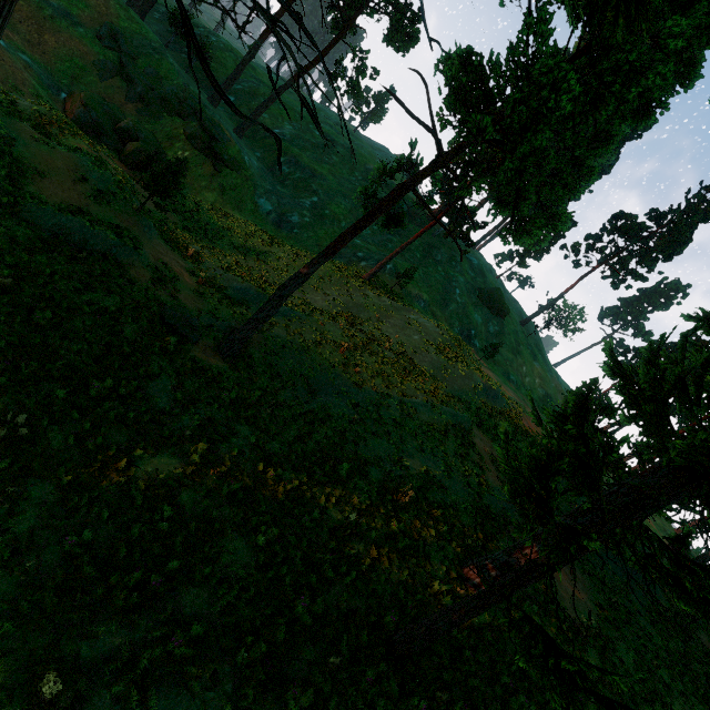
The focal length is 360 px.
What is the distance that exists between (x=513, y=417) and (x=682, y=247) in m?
53.2

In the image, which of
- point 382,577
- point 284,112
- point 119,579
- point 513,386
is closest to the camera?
point 119,579

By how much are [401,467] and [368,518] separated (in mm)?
4437

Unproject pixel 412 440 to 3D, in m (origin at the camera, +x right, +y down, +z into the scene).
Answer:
(2.71, 4.08, 16.86)

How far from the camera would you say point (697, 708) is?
14.3 m

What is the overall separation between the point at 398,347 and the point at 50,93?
34.2 metres

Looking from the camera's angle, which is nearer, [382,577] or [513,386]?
[382,577]

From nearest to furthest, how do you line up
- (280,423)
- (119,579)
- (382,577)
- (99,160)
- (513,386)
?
(119,579)
(382,577)
(280,423)
(99,160)
(513,386)

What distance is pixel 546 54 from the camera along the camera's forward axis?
889 cm

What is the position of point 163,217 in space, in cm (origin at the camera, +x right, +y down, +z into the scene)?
(-1492, -1068, 2767)

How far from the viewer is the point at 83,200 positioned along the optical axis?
15914 millimetres

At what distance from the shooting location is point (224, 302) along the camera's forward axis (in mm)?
19344

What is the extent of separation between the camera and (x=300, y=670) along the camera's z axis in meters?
6.55

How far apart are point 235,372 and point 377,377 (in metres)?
8.45

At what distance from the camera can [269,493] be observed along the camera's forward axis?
32.1 feet

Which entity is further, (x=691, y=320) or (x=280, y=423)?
(x=280, y=423)

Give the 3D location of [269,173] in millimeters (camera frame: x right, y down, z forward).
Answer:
(-10838, -22864, 44750)

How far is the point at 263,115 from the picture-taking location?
50531 mm

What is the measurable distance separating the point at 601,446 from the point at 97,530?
9653mm

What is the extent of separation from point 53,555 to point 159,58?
1781 inches

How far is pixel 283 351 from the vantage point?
18.0 m

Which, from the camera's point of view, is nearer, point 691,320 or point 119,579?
point 119,579

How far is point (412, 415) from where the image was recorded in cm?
1852
